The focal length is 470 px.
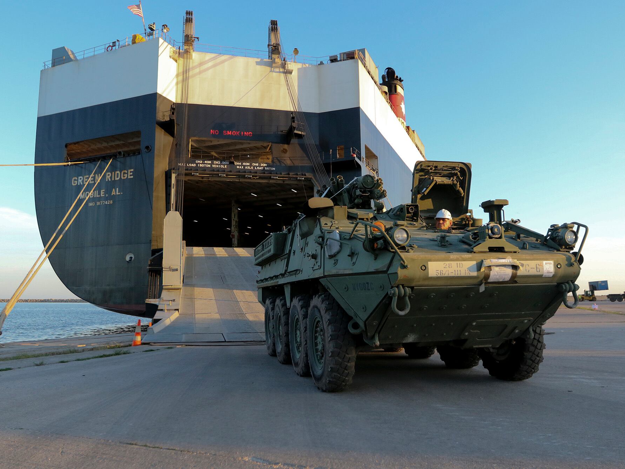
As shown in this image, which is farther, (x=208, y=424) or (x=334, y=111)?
(x=334, y=111)

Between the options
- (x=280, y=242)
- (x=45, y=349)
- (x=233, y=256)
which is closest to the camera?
(x=280, y=242)

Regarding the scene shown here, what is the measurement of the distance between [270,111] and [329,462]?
85.5 ft

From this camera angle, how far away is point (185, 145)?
2560 centimetres

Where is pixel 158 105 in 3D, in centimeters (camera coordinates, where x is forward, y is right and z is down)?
(2547, -829, -696)

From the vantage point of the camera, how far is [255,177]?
85.8 ft

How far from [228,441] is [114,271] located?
2381 cm

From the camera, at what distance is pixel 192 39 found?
2744 centimetres

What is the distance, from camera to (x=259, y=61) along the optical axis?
92.3 ft

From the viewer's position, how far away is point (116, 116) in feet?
86.3

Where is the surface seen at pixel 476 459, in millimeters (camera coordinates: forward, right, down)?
(2887, 1003, 1374)

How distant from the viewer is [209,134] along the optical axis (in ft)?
87.3

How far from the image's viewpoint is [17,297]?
1574 cm

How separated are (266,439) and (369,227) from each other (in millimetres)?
2246

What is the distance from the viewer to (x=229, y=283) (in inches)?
745

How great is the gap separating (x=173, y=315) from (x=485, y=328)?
10.8 metres

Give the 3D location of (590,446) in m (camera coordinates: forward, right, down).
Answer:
(3.12, 1.83, 1.40)

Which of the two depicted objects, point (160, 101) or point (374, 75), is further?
point (374, 75)

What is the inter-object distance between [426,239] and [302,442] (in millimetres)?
2820

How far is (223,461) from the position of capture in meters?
2.85

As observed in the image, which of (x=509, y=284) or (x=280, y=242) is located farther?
(x=280, y=242)

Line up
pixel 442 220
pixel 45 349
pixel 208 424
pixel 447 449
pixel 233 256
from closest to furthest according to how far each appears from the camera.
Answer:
pixel 447 449 < pixel 208 424 < pixel 442 220 < pixel 45 349 < pixel 233 256

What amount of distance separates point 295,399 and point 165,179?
22506 mm
